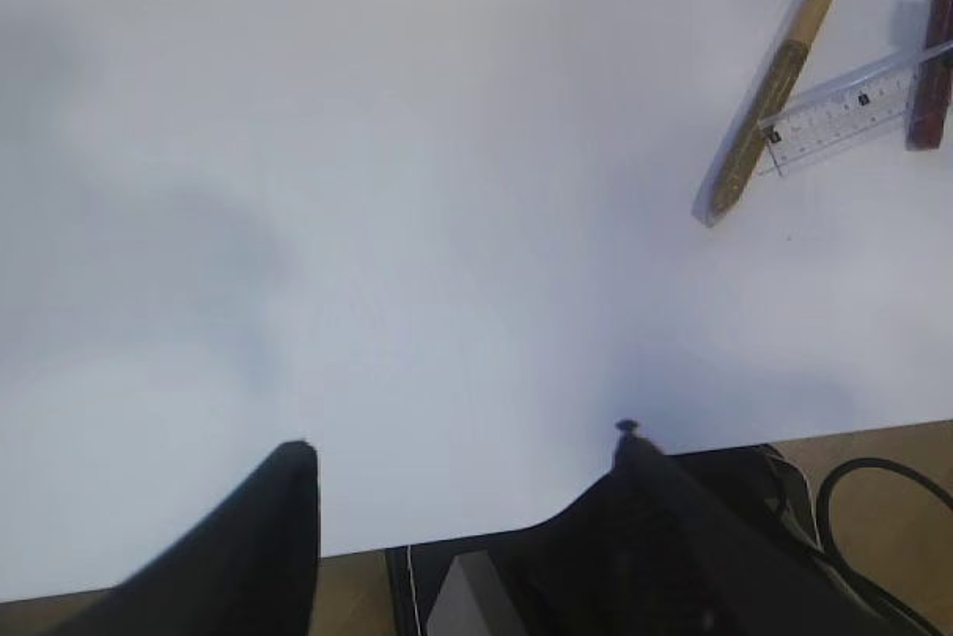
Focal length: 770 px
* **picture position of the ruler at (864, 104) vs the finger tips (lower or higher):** Higher.
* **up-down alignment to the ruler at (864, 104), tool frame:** 0.8 inches up.
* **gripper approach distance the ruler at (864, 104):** 11.8 inches.
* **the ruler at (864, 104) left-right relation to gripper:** Right.
